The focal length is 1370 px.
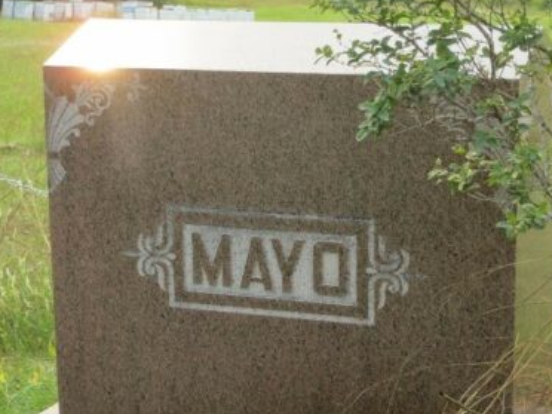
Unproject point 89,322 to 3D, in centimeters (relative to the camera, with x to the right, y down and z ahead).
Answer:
(-52, 32, 383)

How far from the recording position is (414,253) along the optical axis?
11.2 ft

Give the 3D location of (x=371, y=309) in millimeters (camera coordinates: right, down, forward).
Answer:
(243, 260, 3475)

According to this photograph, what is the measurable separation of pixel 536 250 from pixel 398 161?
0.47 meters

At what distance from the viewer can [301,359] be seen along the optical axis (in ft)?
11.7

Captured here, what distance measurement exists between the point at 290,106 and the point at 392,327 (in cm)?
62

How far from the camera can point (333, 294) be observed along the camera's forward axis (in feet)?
11.5

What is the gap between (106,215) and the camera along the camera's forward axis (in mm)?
3745

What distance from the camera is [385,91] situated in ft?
9.45

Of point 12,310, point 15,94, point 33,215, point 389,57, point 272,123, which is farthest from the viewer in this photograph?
point 15,94

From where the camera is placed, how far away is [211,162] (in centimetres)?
357

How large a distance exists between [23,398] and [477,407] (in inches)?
62.6

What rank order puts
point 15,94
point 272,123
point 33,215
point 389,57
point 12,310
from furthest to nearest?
point 15,94
point 33,215
point 12,310
point 272,123
point 389,57

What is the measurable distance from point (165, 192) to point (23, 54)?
620 inches

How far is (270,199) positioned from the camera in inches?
139

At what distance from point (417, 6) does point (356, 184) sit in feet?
2.06

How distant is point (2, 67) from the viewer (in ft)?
55.9

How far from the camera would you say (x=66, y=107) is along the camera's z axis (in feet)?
12.2

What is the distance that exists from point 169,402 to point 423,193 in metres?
0.95

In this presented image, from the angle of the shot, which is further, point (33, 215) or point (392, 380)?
point (33, 215)

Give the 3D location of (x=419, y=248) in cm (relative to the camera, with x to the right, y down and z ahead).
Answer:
(36, 10, 341)

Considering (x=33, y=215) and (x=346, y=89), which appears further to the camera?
(x=33, y=215)

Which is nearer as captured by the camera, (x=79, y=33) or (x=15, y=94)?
(x=79, y=33)
